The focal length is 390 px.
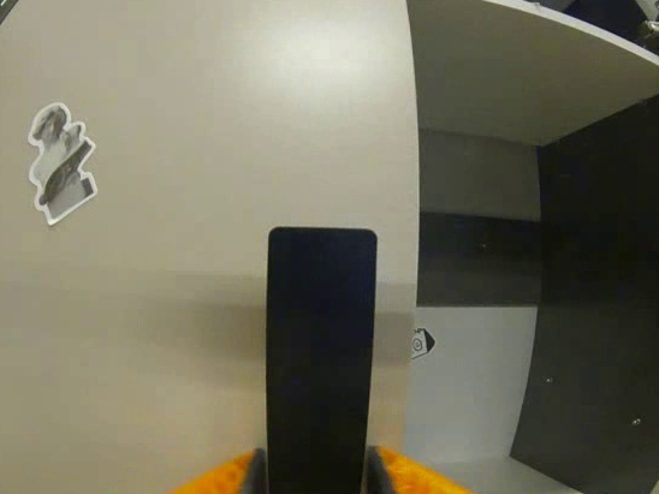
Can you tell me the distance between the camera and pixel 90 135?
0.437 ft

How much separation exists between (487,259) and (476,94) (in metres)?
0.22

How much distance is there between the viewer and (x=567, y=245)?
0.37 m

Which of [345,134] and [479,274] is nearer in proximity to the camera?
[345,134]

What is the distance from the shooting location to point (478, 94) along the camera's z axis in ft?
1.01

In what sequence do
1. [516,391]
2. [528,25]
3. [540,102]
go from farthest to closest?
[516,391] > [540,102] > [528,25]

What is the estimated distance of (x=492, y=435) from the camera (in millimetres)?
413

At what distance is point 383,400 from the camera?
13.2 centimetres

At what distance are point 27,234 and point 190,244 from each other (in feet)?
0.26

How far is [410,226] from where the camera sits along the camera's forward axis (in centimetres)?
13.9

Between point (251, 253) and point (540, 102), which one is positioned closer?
point (251, 253)

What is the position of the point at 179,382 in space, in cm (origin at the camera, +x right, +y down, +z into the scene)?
(-5.7, 5.7, 12.8)

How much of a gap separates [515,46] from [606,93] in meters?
0.11

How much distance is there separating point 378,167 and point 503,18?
17.1 cm

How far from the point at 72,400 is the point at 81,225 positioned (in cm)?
8.4

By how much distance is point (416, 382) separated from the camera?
1.358ft

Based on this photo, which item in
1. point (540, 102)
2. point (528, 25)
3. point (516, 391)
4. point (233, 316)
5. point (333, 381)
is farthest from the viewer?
point (516, 391)

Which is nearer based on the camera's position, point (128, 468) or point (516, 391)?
point (128, 468)

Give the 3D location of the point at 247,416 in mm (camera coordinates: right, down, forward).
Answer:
(-31, 72, 129)

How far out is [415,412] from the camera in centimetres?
41.1

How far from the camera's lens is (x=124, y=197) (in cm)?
13.2

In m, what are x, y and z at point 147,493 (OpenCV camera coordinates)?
(-0.082, 0.121, 0.122)

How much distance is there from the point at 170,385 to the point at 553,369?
41.5 centimetres
